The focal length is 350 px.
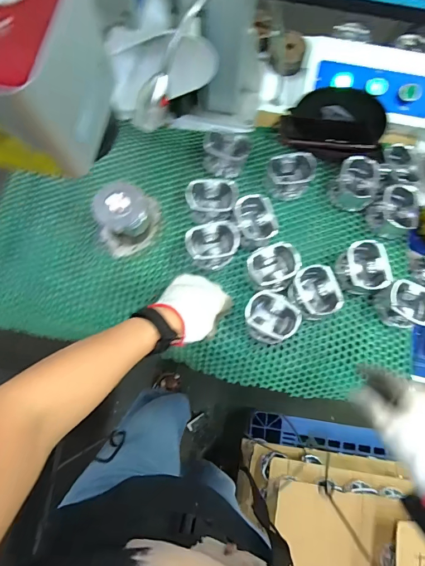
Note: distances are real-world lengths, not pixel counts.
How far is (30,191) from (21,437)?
0.463 m

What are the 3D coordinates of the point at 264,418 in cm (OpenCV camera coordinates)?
(15.7, 40.8, 105.4)

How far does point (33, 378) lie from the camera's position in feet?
0.925

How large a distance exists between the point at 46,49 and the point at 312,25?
2.124ft

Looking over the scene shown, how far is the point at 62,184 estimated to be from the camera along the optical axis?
1.949 ft

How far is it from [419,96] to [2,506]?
0.782m

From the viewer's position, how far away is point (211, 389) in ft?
4.042

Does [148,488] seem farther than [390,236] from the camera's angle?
No

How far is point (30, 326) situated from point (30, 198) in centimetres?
21.4

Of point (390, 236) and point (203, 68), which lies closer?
point (203, 68)

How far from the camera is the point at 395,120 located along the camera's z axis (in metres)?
0.636

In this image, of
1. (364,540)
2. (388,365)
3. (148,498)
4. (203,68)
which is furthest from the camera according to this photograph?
(364,540)

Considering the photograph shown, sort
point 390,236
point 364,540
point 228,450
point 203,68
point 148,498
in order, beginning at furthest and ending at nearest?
1. point 228,450
2. point 364,540
3. point 390,236
4. point 203,68
5. point 148,498

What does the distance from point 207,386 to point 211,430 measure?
14.5 cm

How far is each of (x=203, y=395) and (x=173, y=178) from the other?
2.783 feet

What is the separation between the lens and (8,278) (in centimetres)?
54.8

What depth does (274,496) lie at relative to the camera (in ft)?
2.751

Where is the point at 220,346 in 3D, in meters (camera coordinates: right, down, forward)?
(0.013, 0.099, 0.541)

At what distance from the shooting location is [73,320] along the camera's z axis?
1.807 feet

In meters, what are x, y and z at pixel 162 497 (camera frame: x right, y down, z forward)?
(-0.057, 0.241, 0.393)

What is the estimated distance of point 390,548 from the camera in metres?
0.774

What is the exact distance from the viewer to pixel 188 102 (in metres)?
0.627

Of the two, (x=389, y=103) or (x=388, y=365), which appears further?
(x=389, y=103)
